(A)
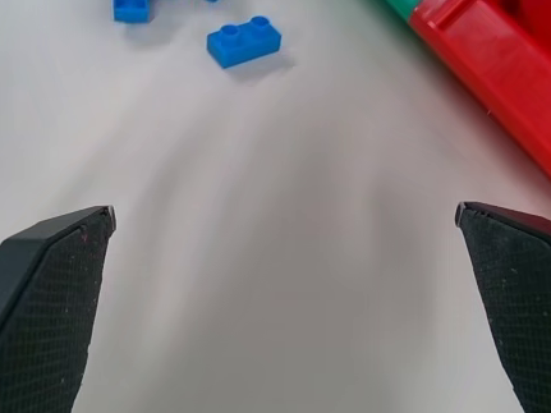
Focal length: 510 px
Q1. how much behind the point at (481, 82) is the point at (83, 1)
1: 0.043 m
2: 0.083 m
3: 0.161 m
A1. 1

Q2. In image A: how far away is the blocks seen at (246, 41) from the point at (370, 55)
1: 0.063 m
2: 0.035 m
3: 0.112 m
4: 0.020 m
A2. 1

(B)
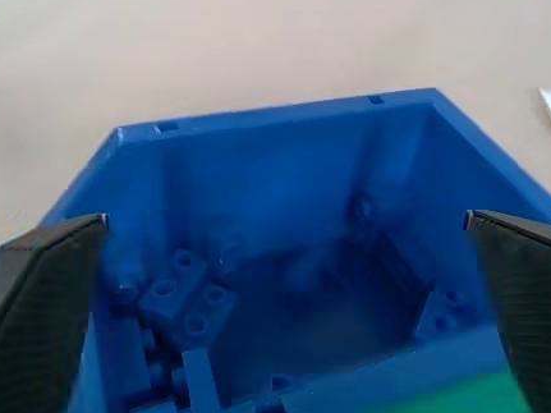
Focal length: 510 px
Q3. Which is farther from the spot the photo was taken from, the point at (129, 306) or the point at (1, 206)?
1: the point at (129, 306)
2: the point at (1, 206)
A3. 2

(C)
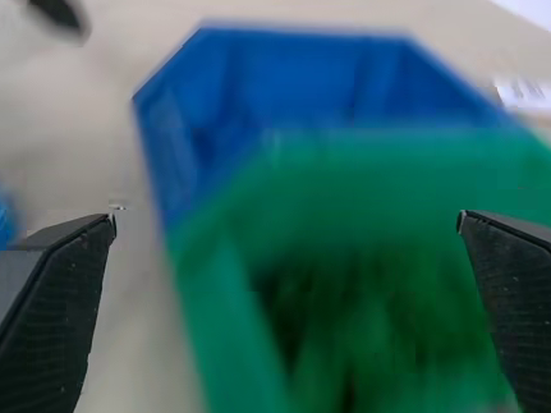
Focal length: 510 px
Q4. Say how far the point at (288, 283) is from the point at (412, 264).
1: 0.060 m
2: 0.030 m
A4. 1

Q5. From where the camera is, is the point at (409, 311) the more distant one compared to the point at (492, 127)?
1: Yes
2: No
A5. 2

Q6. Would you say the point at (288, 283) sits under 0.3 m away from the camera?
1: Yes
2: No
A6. 1

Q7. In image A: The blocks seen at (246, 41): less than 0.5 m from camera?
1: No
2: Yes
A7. 2

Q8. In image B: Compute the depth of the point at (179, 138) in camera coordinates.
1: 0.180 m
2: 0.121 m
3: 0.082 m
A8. 1

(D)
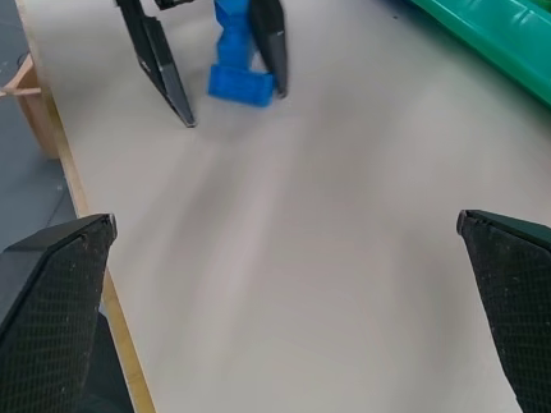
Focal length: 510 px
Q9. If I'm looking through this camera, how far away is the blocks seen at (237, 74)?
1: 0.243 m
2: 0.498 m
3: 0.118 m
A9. 1

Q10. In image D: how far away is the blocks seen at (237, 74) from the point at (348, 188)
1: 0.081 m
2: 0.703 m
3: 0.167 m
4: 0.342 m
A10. 1

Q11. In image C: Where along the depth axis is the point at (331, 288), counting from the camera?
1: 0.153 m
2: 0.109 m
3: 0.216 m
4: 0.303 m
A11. 3

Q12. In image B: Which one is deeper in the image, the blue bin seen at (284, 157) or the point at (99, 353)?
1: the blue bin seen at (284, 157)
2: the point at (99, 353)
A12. 1

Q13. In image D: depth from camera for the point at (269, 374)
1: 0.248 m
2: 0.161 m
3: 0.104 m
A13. 2

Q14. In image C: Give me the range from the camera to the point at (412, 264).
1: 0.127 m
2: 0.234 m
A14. 2

